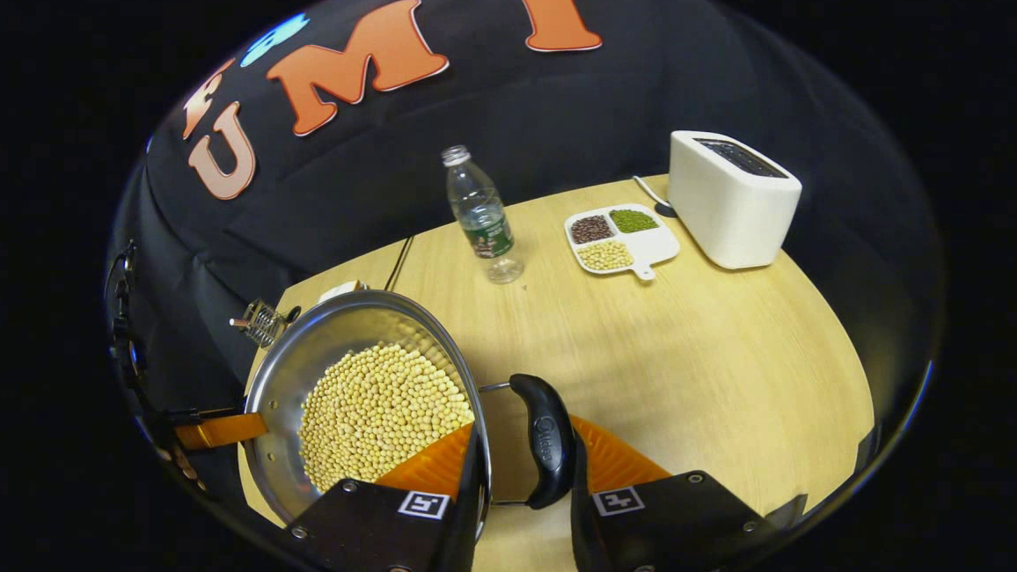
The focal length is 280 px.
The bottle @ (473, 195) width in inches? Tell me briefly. I'd estimate 2.3 in.
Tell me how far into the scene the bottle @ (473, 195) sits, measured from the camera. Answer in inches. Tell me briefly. I'd say 12.1 in.
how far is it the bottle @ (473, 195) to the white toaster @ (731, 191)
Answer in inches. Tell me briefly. About 11.8 in, straight-line.
